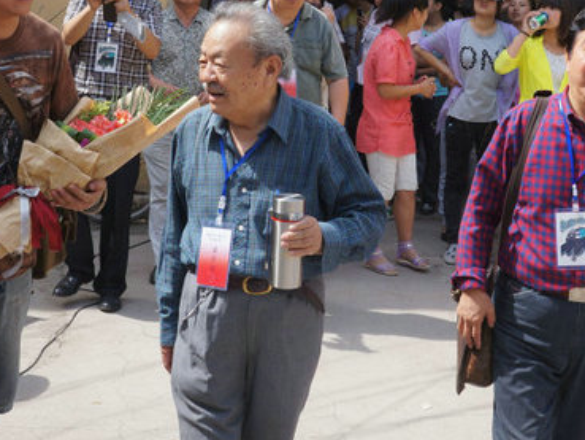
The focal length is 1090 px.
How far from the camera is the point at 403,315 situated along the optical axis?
671 centimetres

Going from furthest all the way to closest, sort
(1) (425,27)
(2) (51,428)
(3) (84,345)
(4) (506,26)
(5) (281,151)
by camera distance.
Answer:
(1) (425,27) → (4) (506,26) → (3) (84,345) → (2) (51,428) → (5) (281,151)

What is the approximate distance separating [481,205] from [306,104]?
0.69 meters

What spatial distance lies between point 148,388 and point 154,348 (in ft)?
1.86

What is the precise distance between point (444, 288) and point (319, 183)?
4.24 m

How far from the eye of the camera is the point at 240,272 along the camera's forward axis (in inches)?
123

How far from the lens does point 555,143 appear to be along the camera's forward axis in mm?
3420

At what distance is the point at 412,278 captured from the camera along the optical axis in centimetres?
755

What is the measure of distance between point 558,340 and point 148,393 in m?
2.44

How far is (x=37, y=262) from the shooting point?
3679 mm

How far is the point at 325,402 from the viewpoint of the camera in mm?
5245

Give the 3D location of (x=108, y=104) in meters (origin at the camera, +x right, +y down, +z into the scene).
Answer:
(-0.65, -0.41, 3.90)

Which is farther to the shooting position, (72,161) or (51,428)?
(51,428)

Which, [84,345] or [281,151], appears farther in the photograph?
[84,345]

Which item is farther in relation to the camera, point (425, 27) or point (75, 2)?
point (425, 27)

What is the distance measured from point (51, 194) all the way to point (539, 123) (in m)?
1.59

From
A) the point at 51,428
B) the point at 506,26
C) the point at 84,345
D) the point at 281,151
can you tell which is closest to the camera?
the point at 281,151

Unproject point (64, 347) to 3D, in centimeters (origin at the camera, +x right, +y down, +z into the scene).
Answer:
(-121, 67, 589)

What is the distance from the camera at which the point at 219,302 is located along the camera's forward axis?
10.4 ft

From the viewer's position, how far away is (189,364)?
324 cm

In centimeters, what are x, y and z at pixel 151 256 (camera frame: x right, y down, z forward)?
(-100, 26, 782)

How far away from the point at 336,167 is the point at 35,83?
103cm

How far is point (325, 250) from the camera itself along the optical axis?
124 inches
